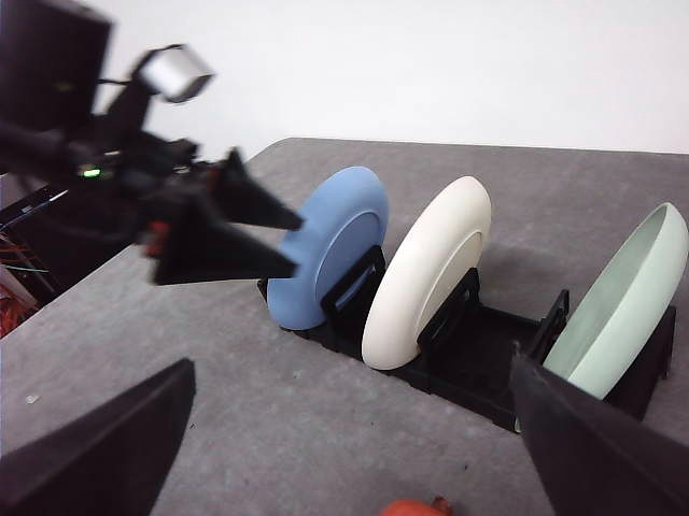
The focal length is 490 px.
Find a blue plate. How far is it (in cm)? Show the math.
Location: (342, 214)
Opposite edges: (273, 317), (376, 177)
Span in pixels = √((376 - 273)² + (317 - 177)²) = 174 px
True span ≈ 18.5 cm
Distance from the camera = focal length · true span / span in pixels = 490 · 18.5 / 174 = 52.1 cm
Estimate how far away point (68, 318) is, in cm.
78.6
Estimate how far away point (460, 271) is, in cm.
45.6
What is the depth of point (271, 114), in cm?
112.2
